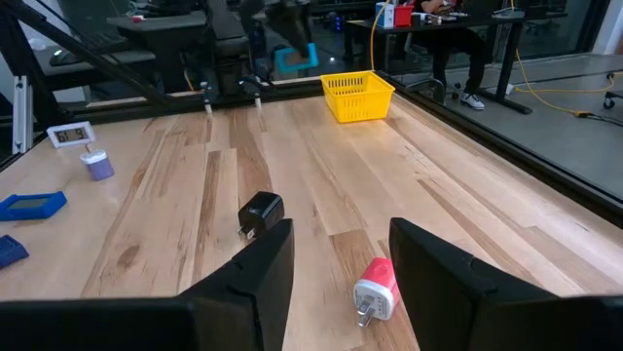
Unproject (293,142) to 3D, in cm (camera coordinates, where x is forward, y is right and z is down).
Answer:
(53.8, -3.9, -5.7)

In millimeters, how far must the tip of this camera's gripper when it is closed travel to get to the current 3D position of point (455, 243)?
233

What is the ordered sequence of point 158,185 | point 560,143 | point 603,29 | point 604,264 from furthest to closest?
point 603,29 → point 560,143 → point 158,185 → point 604,264

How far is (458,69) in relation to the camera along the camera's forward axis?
375.2 centimetres

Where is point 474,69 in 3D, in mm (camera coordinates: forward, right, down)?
(3217, 1631, -1099)

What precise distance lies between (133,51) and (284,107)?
826 mm

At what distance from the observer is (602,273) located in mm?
259

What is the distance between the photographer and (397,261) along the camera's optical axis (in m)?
0.097

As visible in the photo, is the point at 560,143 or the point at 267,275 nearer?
the point at 267,275

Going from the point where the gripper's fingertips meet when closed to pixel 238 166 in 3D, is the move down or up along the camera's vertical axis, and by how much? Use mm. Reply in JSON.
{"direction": "up", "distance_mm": 34}

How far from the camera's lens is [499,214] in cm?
33.6

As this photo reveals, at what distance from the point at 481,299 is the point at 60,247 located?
0.416 m

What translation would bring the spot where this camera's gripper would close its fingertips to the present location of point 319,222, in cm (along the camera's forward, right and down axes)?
(23.4, -0.7, 3.2)

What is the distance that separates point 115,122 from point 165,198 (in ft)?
1.342

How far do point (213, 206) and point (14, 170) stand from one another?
397 mm

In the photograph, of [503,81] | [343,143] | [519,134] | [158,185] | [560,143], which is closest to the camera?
[158,185]

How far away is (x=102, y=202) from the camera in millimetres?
409

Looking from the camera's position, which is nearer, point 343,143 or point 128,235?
point 128,235

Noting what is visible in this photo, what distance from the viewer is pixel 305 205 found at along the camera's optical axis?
37.5 cm

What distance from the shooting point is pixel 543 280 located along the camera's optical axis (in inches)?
10.13

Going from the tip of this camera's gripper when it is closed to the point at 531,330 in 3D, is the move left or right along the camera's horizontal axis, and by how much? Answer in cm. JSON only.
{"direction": "right", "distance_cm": 2.1}

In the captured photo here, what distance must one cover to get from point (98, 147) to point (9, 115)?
0.235 meters

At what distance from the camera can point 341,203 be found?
1.227 feet

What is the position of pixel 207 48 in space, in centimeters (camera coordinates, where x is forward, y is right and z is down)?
(65.4, -22.7, -26.8)

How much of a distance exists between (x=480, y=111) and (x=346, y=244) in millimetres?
3718

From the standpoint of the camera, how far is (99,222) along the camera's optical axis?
37.0 cm

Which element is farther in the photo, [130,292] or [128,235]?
[128,235]
